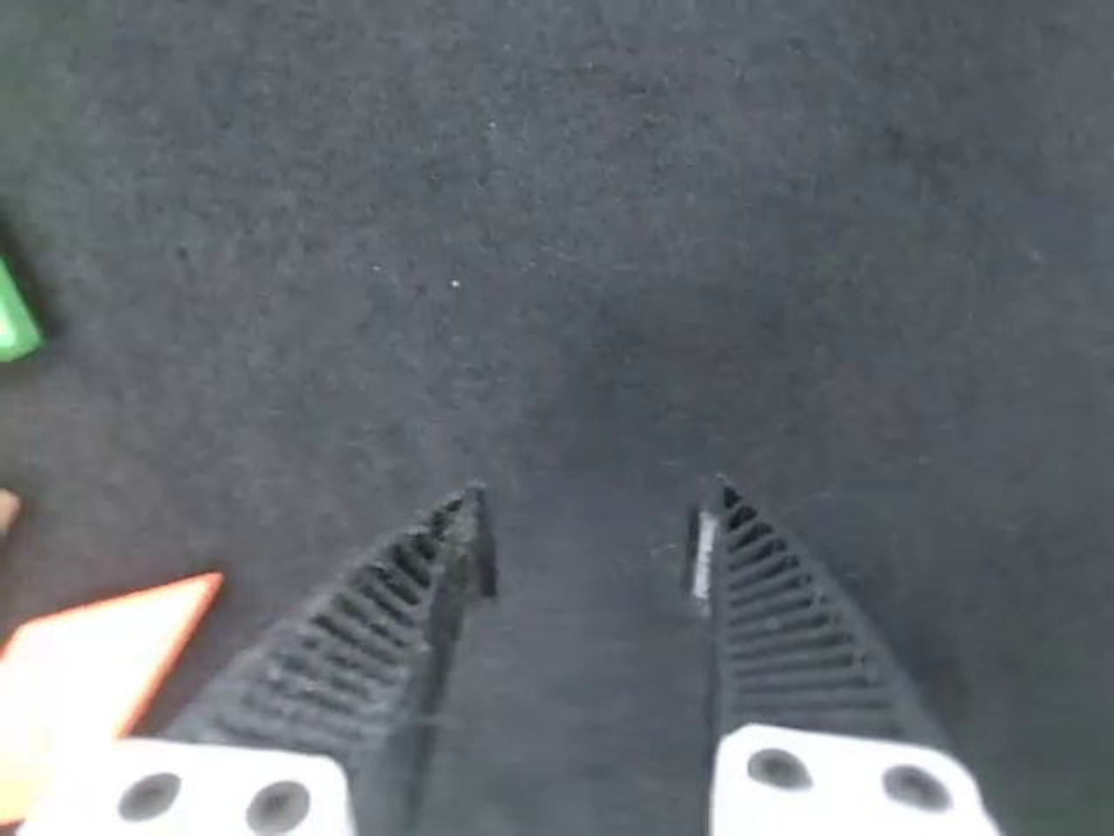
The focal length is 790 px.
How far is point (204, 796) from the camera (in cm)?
7.2
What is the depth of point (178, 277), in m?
0.155
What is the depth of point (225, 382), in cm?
15.6
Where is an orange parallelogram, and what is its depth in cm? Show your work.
Location: (96, 673)
Edges: (41, 617), (132, 724)
Apparent size = √((132 - 41)² + (724 - 617)²) = 140 px
Actual size ≈ 2.6 cm
Distance from the camera = focal length × actual size / apparent size = 790 × 2.6 / 140 = 14.7 cm
